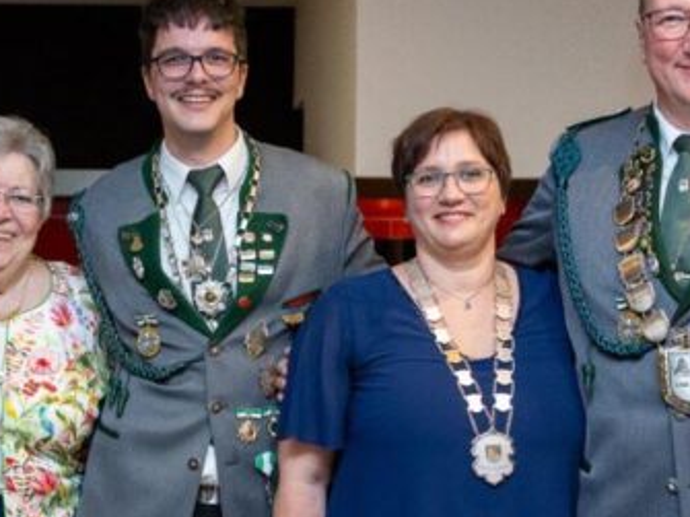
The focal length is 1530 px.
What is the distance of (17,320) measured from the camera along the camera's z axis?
2.53 meters

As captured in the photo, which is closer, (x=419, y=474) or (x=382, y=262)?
(x=419, y=474)

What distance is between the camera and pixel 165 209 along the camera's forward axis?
261cm

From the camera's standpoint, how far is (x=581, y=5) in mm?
6711

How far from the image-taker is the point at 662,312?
2.29 m

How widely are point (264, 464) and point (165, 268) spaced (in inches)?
14.4

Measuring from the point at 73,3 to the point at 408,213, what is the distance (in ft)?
23.8

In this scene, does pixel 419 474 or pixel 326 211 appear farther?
pixel 326 211

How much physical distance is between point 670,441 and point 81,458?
98cm

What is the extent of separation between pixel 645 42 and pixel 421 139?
14.5 inches

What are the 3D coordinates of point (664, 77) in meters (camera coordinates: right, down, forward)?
(0.48, -0.27, 2.34)

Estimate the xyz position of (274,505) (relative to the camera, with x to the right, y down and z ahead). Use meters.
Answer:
(-0.11, 0.39, 2.40)

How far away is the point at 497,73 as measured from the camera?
264 inches

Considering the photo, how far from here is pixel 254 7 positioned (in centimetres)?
955

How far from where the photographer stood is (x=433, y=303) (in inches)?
91.6

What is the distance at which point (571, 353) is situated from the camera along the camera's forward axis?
2361mm

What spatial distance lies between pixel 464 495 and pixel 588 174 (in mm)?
573

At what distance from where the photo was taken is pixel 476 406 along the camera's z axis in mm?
2237

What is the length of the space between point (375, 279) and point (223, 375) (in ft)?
1.07

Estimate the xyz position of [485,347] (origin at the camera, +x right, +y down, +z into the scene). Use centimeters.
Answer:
(21, 13, 231)
